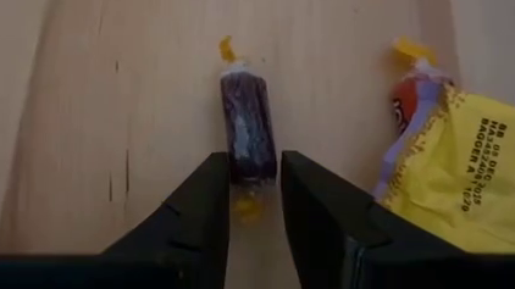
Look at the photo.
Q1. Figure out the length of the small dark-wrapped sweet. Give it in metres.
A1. 0.045

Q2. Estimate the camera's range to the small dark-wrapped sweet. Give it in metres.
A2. 0.108

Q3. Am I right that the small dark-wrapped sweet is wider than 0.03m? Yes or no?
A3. no

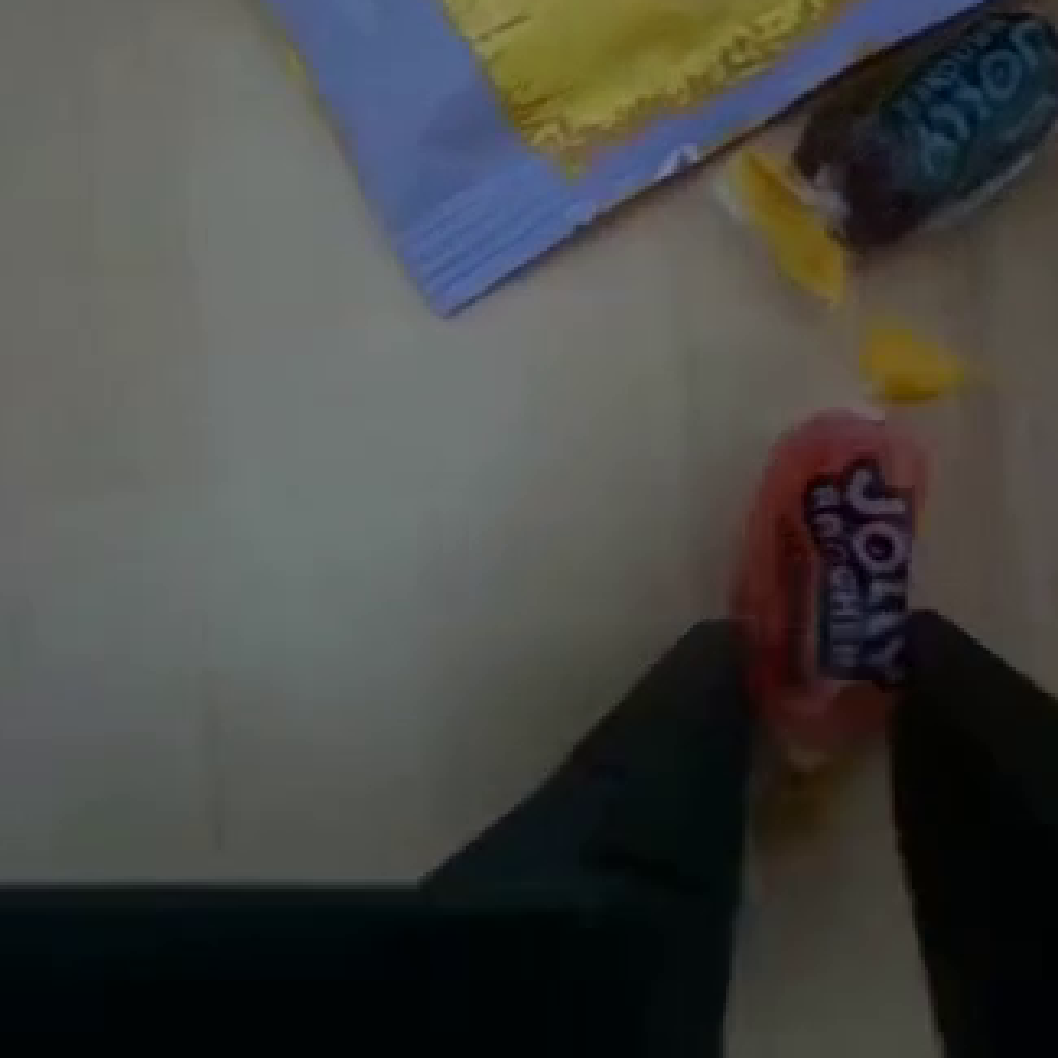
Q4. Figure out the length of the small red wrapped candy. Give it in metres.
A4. 0.034

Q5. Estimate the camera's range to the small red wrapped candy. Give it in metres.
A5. 0.095

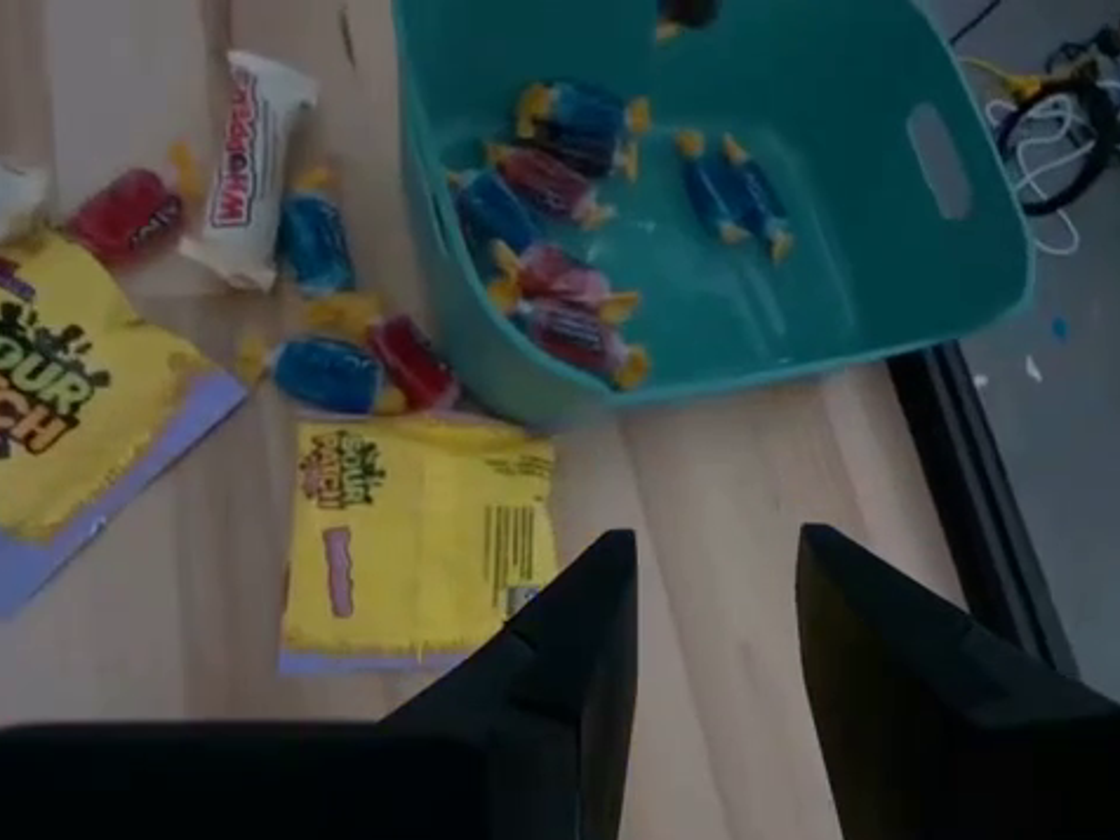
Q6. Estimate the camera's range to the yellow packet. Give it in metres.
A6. 0.223

